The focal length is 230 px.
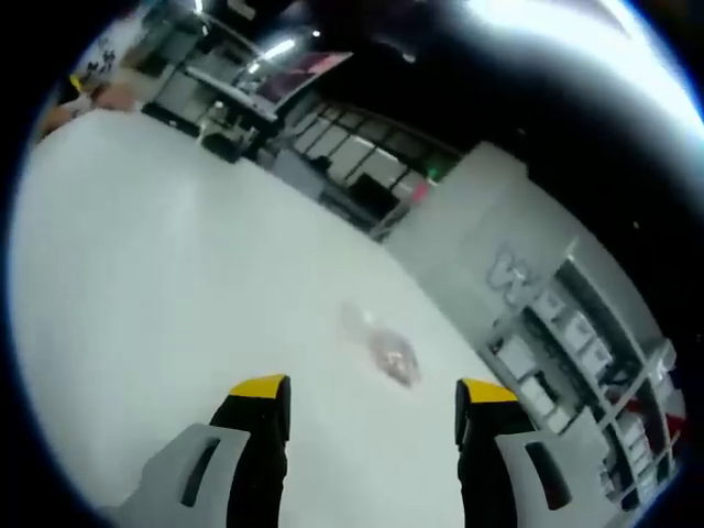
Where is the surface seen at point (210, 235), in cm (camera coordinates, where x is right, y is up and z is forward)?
(-15.5, 3.8, 19.4)

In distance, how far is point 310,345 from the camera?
0.197m

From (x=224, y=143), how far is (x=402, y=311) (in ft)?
1.741

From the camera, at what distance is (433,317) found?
0.710 metres

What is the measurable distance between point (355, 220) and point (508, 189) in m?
1.890

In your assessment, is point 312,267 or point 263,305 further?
point 312,267

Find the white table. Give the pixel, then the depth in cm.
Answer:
[165,274], 12.1 cm

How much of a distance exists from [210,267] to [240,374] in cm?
9.7

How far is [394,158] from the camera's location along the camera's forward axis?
3615 millimetres

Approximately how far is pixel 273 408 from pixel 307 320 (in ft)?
0.507

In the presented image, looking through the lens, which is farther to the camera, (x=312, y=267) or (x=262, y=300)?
(x=312, y=267)

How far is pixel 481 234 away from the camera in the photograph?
2447 millimetres

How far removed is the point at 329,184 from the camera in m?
2.083

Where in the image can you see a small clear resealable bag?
(382, 350)

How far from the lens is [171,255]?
0.442 feet

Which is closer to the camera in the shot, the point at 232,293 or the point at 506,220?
the point at 232,293

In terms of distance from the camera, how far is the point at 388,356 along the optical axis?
290mm

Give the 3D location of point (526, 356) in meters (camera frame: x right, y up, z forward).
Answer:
(1.466, -0.758, 1.670)

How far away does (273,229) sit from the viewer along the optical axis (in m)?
0.326
